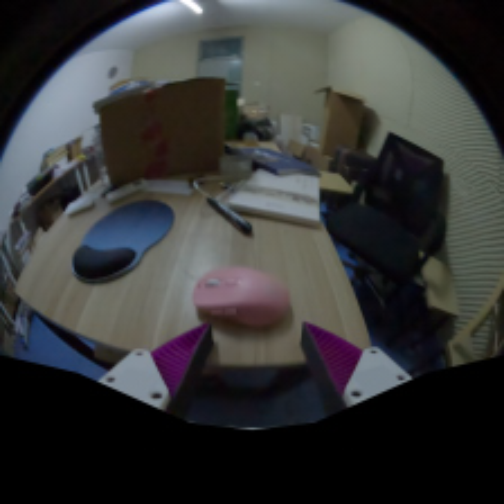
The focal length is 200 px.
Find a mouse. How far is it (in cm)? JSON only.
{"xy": [248, 295], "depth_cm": 19.4}
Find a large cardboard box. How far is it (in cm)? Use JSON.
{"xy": [343, 113], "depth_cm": 146.0}
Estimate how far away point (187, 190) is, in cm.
46.2
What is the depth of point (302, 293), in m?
0.242
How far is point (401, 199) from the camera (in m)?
0.873
